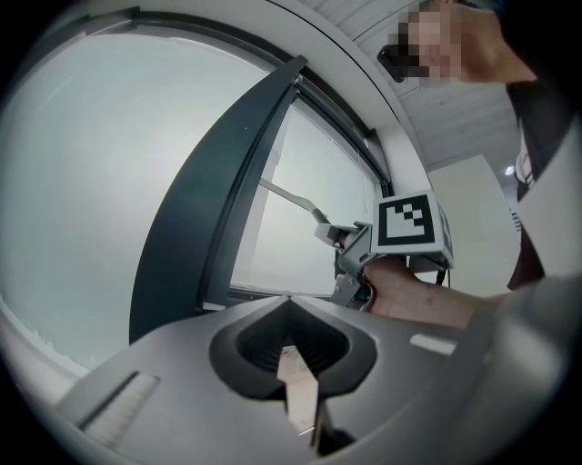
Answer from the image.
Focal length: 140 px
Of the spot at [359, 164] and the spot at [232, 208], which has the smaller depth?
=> The spot at [232, 208].
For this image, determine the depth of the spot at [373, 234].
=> 12.3 cm.
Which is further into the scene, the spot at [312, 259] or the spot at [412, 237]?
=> The spot at [312, 259].
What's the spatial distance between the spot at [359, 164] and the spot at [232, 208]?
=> 82.2 cm.
